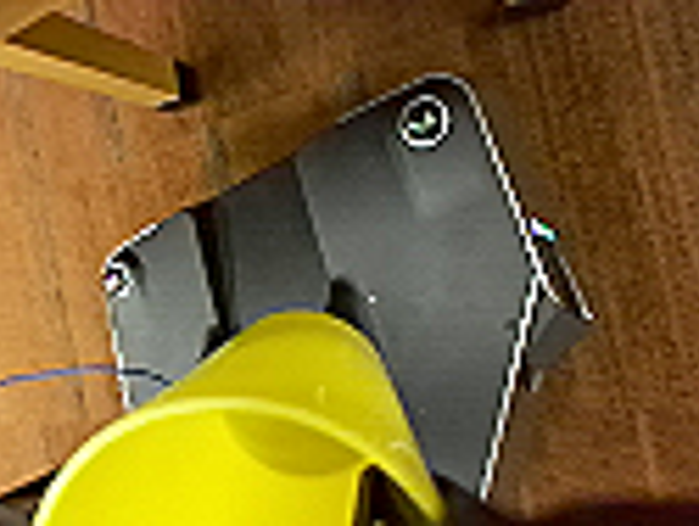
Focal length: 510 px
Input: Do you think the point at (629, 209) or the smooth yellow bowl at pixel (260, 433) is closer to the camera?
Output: The smooth yellow bowl at pixel (260, 433)
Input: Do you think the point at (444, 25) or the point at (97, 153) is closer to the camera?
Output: The point at (444, 25)
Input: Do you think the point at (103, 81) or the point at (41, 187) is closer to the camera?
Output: The point at (103, 81)
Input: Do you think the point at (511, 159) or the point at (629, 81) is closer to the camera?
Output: The point at (511, 159)
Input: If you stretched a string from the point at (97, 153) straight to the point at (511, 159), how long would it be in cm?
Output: ~98.9 cm
